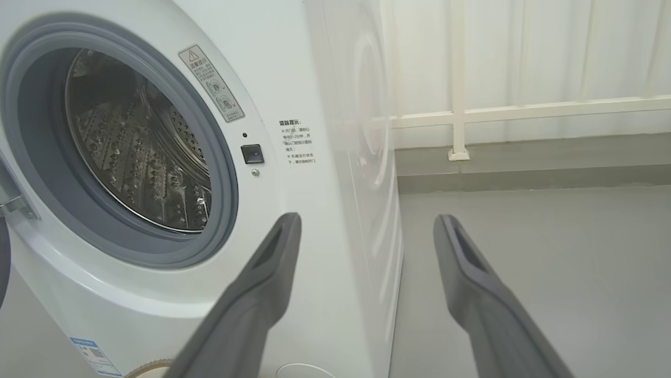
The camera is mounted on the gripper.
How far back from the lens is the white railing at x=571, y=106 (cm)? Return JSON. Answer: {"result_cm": 106.5}
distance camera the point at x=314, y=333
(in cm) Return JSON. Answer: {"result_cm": 46.2}
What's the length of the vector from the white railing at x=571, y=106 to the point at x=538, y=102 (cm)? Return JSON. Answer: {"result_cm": 9.9}
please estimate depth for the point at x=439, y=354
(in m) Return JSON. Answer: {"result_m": 0.617}
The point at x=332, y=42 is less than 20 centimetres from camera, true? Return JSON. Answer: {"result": false}
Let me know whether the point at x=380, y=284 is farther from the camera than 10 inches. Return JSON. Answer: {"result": true}
